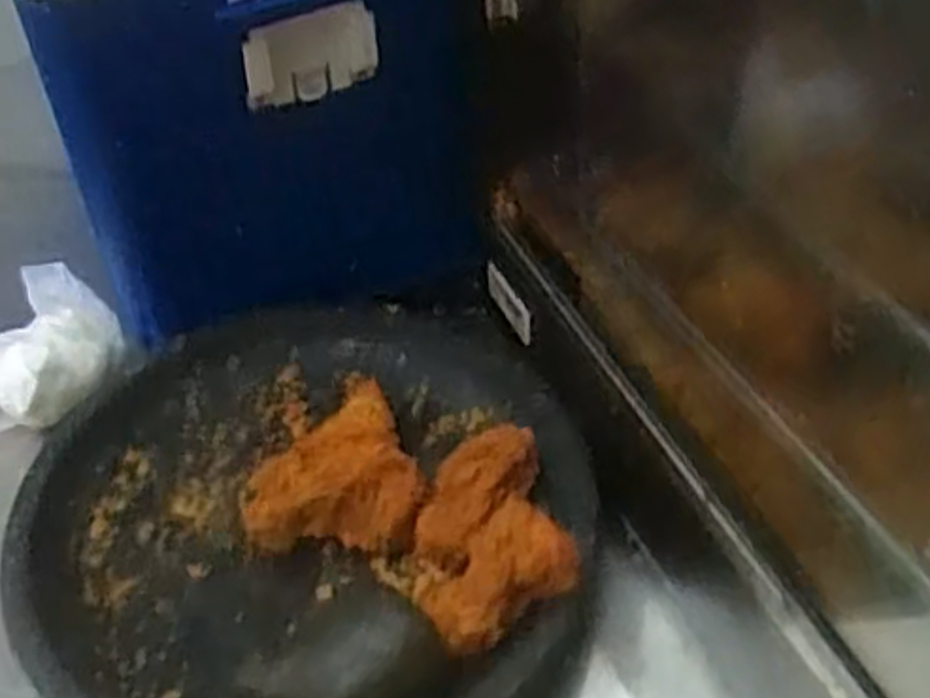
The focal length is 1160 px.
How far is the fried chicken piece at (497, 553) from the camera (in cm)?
66.8
